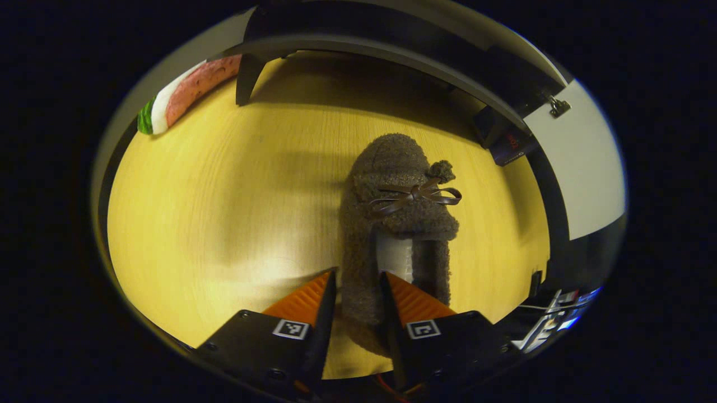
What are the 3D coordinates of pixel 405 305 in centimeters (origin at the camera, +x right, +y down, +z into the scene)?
(2.8, 6.9, 8.9)

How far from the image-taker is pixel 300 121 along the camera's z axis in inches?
7.44

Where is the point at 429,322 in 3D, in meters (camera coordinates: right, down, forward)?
(0.035, 0.066, 0.065)

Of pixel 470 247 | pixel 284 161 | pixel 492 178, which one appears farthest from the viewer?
pixel 492 178

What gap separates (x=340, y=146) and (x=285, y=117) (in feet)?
0.281

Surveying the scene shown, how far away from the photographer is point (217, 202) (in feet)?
0.440

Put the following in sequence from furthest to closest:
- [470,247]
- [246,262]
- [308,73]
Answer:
[308,73] > [470,247] > [246,262]

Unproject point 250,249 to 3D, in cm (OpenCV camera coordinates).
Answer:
(-9.5, 4.5, 13.2)

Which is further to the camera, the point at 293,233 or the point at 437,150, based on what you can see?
the point at 437,150

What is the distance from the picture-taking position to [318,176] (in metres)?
0.172

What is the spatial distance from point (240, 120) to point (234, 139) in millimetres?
37

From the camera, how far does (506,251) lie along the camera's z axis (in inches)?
8.74

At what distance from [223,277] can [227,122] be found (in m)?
0.205

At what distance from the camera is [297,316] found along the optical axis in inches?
3.06

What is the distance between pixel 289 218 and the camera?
15.1 cm

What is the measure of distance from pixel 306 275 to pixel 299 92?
0.273 meters

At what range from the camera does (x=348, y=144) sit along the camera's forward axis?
0.640 ft

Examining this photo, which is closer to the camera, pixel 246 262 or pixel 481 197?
pixel 246 262

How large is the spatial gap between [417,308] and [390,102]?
1.028ft

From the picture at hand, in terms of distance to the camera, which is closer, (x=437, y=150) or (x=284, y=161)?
(x=284, y=161)

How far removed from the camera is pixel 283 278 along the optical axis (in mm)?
133

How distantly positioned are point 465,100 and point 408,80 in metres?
0.231

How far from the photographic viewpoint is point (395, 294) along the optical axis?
4.05 inches
